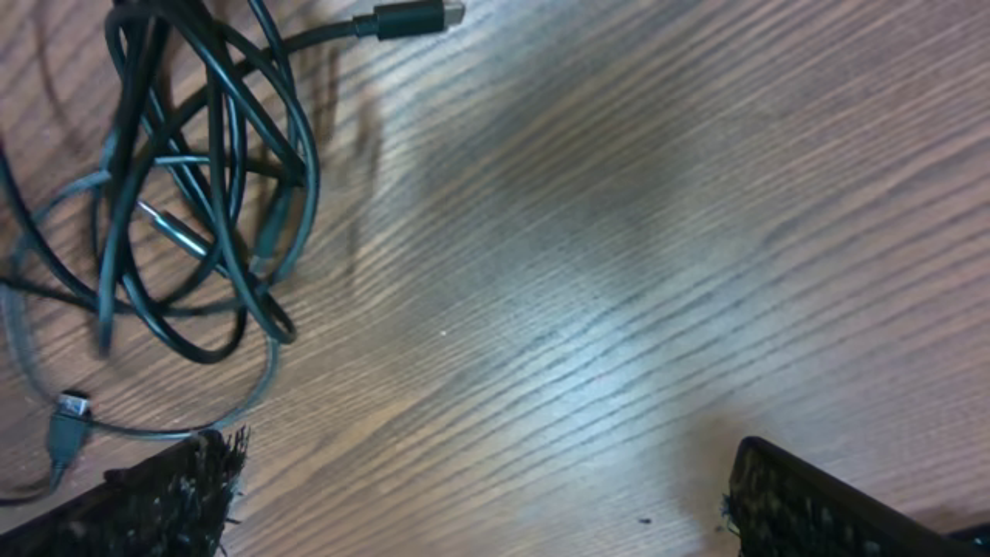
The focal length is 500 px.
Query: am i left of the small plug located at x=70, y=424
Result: Nope.
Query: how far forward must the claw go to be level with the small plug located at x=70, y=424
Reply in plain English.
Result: 13.7 cm more.
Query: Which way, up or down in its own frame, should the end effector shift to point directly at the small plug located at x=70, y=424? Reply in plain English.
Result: Move the gripper down.
